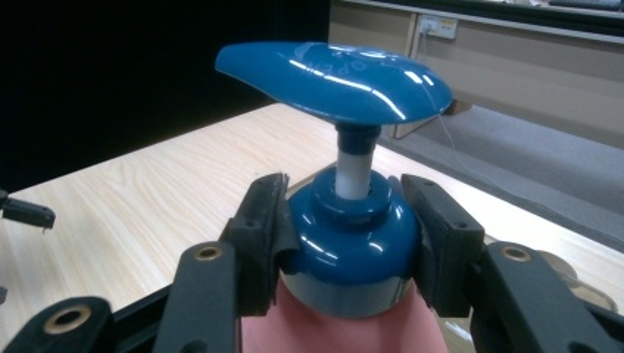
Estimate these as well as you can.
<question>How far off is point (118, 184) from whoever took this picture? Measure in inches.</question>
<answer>17.5 inches</answer>
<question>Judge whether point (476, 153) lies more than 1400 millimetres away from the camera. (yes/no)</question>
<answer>Yes</answer>
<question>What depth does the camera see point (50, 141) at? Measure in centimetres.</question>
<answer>79.1 centimetres</answer>
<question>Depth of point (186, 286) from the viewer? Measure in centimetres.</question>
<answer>5.3 centimetres</answer>
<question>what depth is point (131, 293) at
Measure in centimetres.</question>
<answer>30.9 centimetres</answer>
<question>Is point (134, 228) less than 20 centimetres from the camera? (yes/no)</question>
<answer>No</answer>
